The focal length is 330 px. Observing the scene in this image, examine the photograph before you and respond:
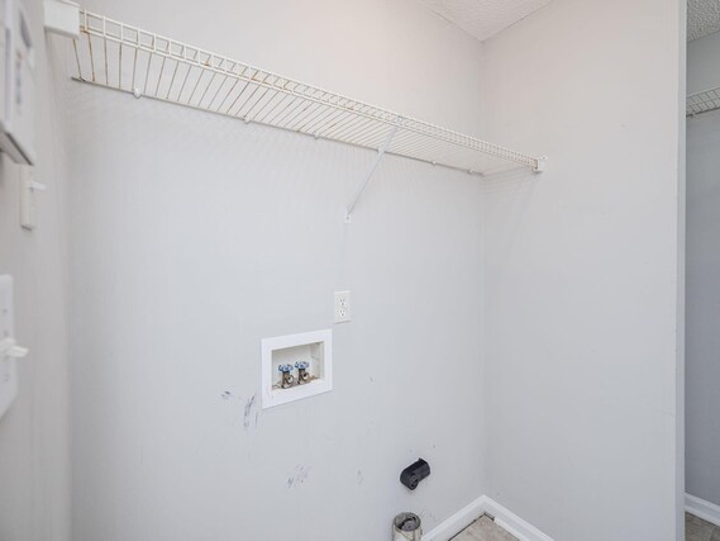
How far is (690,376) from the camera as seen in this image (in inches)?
71.6

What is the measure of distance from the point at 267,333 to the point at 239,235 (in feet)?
1.14

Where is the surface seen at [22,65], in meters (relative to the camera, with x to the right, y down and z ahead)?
(-0.41, -0.25, 0.42)

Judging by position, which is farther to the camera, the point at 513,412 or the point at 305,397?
the point at 513,412

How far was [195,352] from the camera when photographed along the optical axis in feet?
3.40

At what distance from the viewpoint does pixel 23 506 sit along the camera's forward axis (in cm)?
45

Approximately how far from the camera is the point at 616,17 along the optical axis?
51.2 inches

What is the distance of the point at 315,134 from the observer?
4.10 ft

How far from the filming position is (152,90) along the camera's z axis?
0.96m

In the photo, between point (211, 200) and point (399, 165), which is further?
point (399, 165)

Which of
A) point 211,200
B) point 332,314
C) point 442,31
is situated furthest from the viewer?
point 442,31

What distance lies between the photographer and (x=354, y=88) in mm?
1355

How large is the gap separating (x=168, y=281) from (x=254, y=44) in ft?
2.70

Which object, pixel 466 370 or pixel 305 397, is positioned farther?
pixel 466 370

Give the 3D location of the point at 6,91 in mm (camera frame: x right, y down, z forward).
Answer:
(-352, -178, 348)

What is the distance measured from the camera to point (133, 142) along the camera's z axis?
95cm

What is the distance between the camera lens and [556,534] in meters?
1.53

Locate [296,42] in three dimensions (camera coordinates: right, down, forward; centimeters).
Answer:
(-22, -82, 120)

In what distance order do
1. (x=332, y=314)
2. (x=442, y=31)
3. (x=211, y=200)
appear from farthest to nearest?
(x=442, y=31), (x=332, y=314), (x=211, y=200)

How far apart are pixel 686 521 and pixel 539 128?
91.6 inches

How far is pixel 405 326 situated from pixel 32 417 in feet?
4.01

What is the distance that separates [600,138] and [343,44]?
3.75 feet

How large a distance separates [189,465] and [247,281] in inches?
22.9
